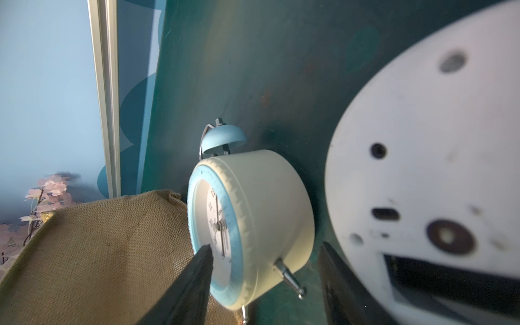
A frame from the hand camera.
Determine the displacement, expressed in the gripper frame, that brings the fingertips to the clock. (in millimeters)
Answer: left 3, up 19 and forward 5
